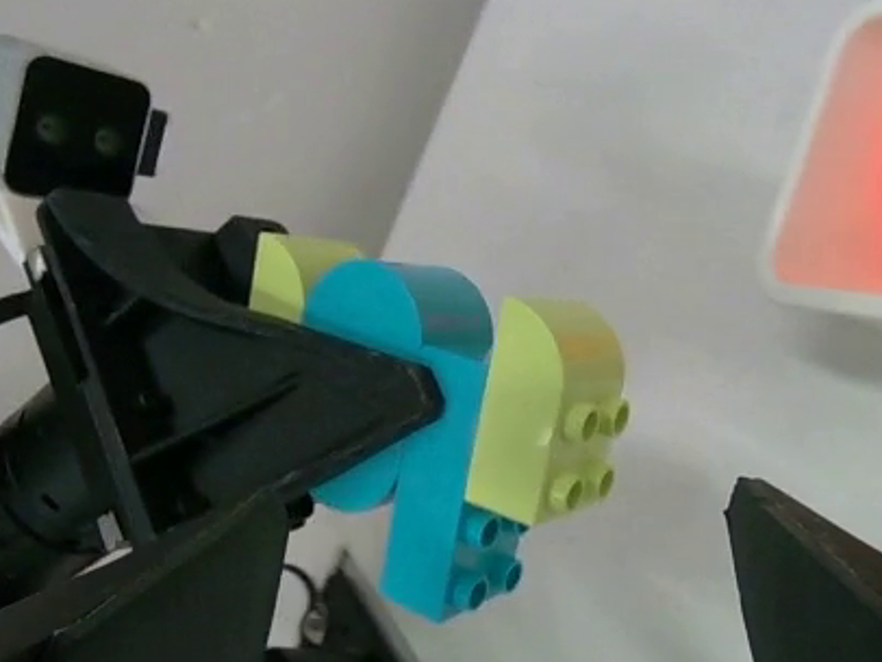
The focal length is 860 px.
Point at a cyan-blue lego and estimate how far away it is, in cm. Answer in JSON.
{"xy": [452, 552], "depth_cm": 19.7}
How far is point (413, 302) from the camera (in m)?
0.20
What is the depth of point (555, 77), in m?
0.52
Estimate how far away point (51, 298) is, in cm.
23.1
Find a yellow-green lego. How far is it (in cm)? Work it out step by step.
Pixel: (555, 415)
Edge pixels: (534, 524), (574, 302)
Size in pixels = sqrt((574 - 534)^2 + (524 - 302)^2) = 226 px
Real size ≈ 5.0 cm
Distance from the camera = focal length * real size / size in pixels = 860 * 5.0 / 226 = 19.0 cm
